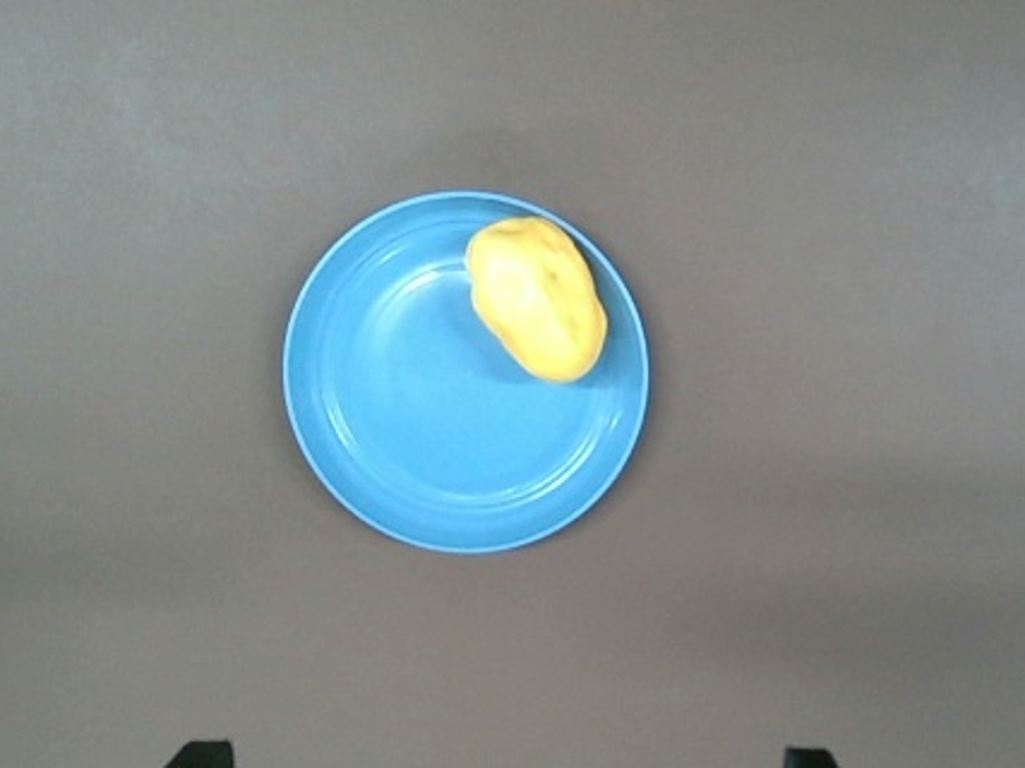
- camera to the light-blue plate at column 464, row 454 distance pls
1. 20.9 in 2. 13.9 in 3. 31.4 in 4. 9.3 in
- 1.
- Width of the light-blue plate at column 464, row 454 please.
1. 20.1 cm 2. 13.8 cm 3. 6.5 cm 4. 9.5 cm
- 1.
